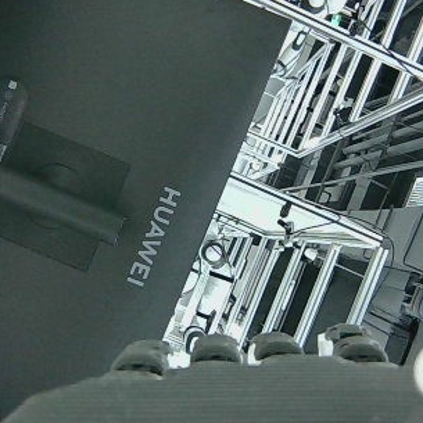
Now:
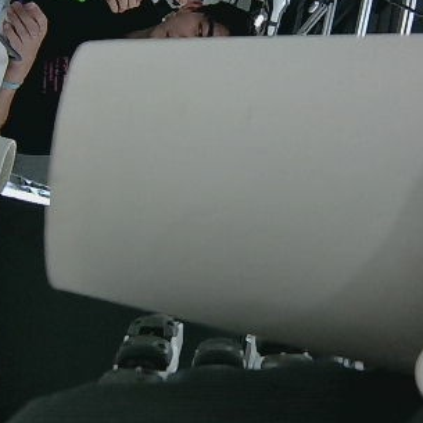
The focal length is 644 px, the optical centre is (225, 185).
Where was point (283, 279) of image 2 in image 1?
out of view
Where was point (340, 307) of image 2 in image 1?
out of view
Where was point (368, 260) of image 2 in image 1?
out of view
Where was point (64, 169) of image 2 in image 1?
out of view
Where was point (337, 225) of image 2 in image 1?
out of view
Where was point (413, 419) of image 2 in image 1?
on the gripper
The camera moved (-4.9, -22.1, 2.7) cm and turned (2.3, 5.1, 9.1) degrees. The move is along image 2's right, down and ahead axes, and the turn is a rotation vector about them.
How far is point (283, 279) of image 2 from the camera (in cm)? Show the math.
Match in image 1: out of view, so can't triangulate
Depth ≈ 11.1 cm
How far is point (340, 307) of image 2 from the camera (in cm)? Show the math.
Match in image 1: out of view, so can't triangulate
Depth ≈ 11.0 cm
